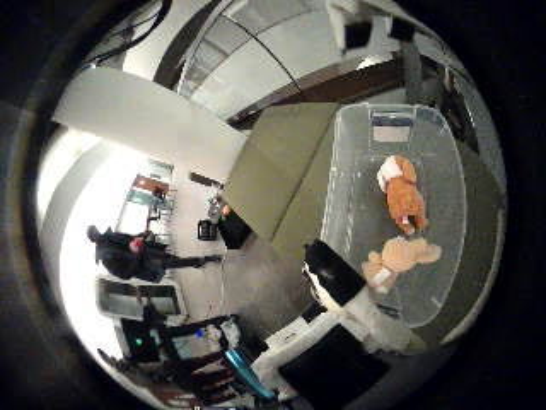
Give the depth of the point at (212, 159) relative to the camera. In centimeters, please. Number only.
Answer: 98.5
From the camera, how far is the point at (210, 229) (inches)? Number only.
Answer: 65.3
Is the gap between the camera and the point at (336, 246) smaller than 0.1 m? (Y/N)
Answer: N.
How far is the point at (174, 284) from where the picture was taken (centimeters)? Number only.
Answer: 235.8
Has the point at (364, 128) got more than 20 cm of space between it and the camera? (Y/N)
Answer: Y.
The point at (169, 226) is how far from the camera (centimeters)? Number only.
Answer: 389.5
